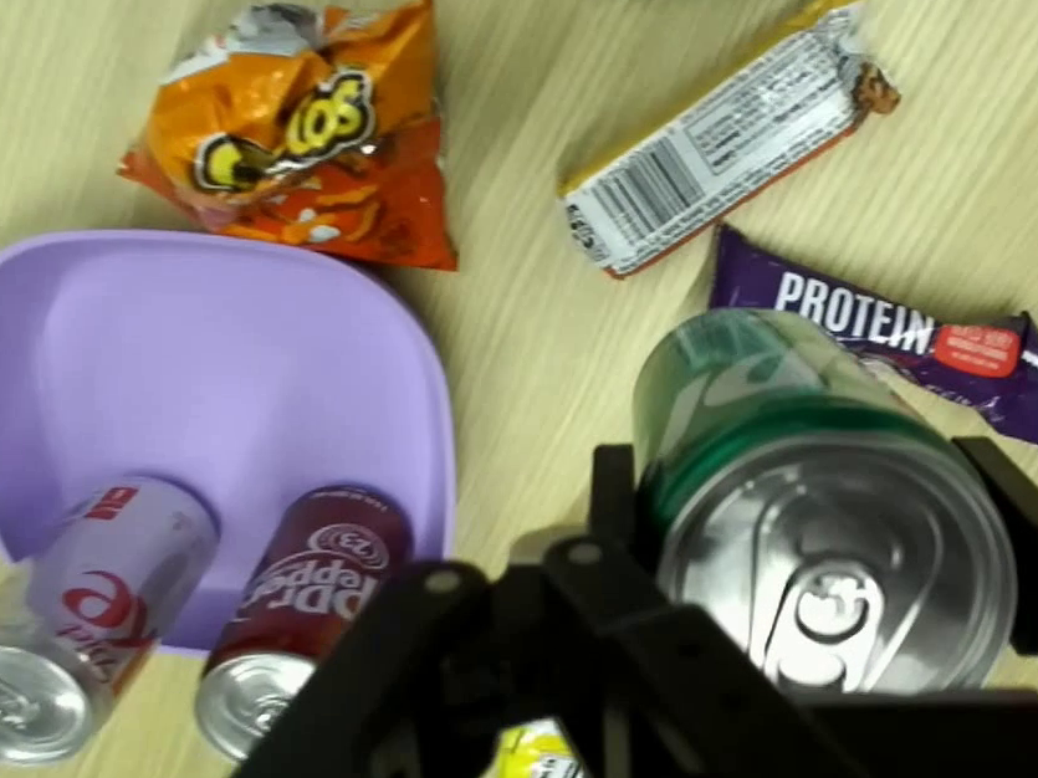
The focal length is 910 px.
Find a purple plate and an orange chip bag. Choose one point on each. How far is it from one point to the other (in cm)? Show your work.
Purple plate: at (206, 359), depth ≈ 36.5 cm
Orange chip bag: at (290, 142), depth ≈ 27.2 cm
Gap in the image plane ≈ 9.1 cm
Depth gap = 36.5 − 27.2 = 9.3 cm
Total distance = √(gap in the image plane² + depth gap²) = √(9.1² + 9.3²) = 13.0 cm
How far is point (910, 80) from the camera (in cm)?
32.1
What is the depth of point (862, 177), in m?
0.335
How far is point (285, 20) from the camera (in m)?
0.285
